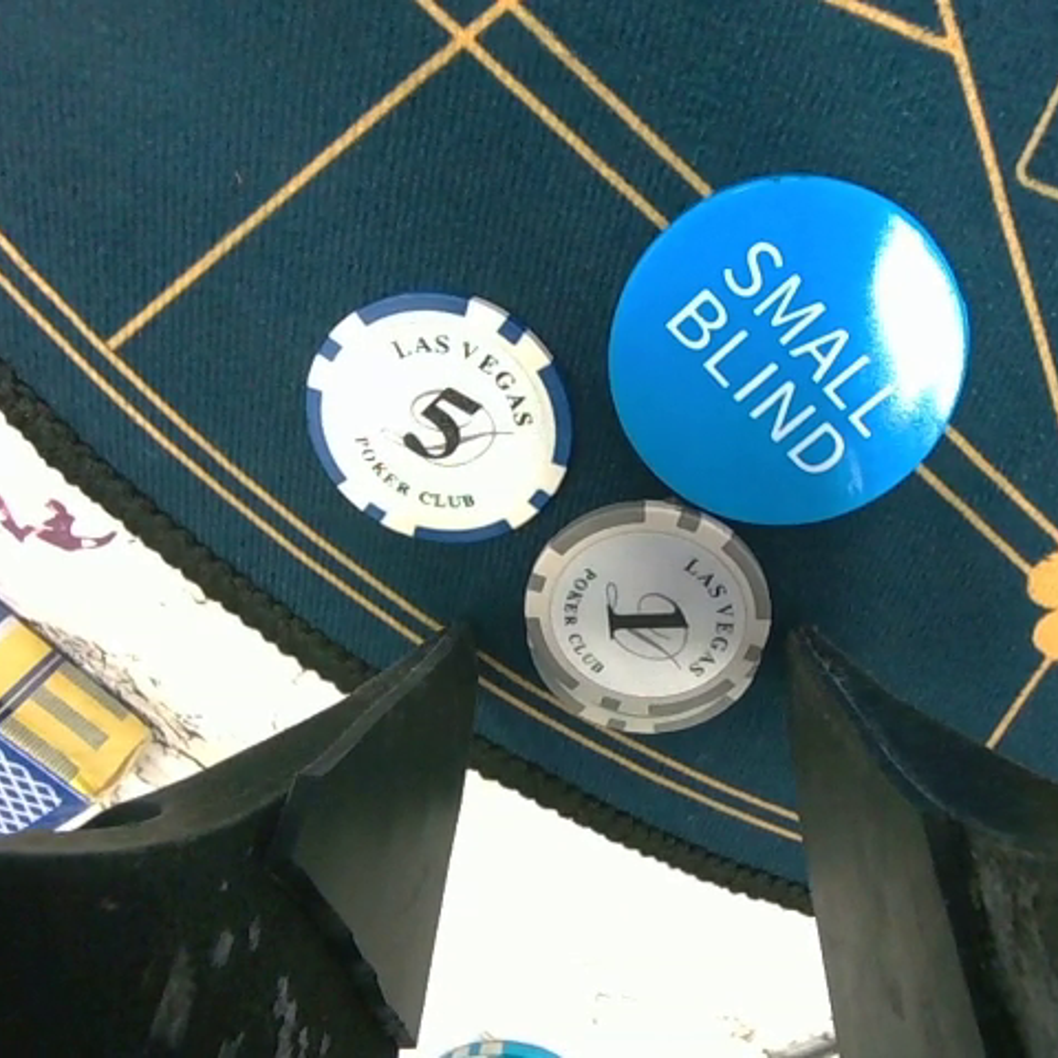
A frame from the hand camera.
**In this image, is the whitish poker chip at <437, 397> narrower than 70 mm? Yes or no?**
Yes.

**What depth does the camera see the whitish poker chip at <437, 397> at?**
Approximately 128 mm.

